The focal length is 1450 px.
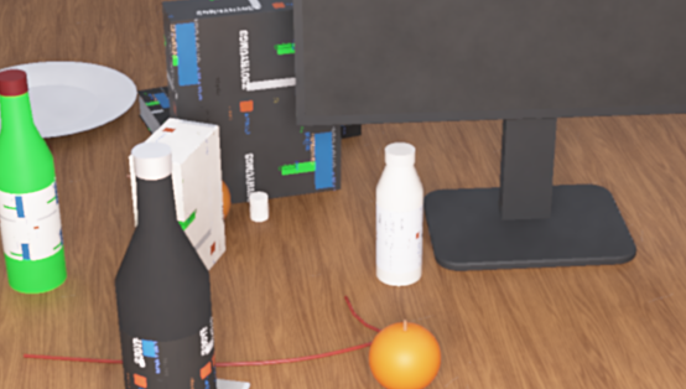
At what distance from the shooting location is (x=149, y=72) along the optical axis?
200.1cm

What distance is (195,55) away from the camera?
5.157ft

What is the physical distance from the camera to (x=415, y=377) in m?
1.313

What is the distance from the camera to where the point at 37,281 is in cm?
150.0

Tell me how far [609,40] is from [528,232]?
0.758 feet

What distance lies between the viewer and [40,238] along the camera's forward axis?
147.9cm

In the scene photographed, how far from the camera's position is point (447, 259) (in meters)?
1.536

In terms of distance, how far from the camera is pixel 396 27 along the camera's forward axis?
58.37 inches

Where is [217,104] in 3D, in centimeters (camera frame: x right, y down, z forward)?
(-13.8, -9.9, 160.6)

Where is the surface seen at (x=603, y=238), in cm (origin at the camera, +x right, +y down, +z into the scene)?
(28.4, 4.8, 157.2)

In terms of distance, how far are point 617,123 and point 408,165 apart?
490 millimetres

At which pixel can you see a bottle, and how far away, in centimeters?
(26, 192), 145.1 centimeters

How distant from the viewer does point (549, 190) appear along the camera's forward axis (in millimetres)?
1595
